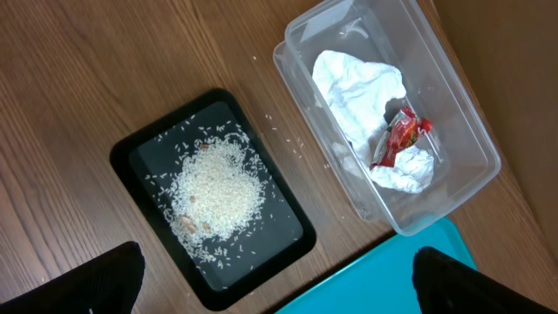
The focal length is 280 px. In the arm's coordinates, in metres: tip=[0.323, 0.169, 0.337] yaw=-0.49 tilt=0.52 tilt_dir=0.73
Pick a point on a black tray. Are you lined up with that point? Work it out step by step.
Black tray: pixel (144, 155)
Spot straight below the gripper: (236, 187)
Offset right in the picture ~ -0.133 m
Offset up in the picture ~ 0.046 m
Picture right, in the arm's axes = (cos(yaw), sin(yaw)) = (cos(-0.49), sin(-0.49)) = (0.882, -0.471)
Picture up, in the arm's axes = (-sin(yaw), cos(yaw)) = (0.471, 0.882)
Move = offset right * picture right + offset up * picture up = -0.133 * (0.882, -0.471) + 0.046 * (0.471, 0.882) = (-0.096, 0.103) m
New position = tip + move = (0.323, 0.169) + (-0.096, 0.103) = (0.227, 0.272) m
Length of the move = sqrt((-0.096)**2 + 0.103**2) = 0.141 m
Lined up (within 0.02 m)? 0.141 >= 0.02, so no
